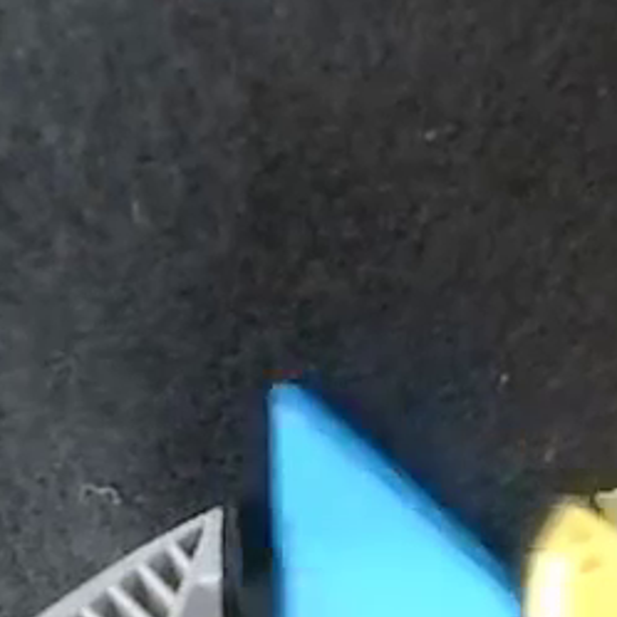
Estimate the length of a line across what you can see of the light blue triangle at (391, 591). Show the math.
True size ≈ 2.5 cm
Endpoints: (270, 595), (513, 589)
Apparent size = √((513 − 270)² + (595 − 589)²) = 243 px
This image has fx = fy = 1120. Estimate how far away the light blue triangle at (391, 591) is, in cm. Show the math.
Depth = focal length × true size ÷ apparent size = 1120 × 2.5 ÷ 243 = 11.5 cm
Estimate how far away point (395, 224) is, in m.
0.108
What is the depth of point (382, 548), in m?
0.112
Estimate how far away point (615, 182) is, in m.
0.106
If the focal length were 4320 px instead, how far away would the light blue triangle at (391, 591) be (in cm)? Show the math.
Depth = focal length × true size ÷ apparent size = 4320 × 2.5 ÷ 243 = 44.4 cm
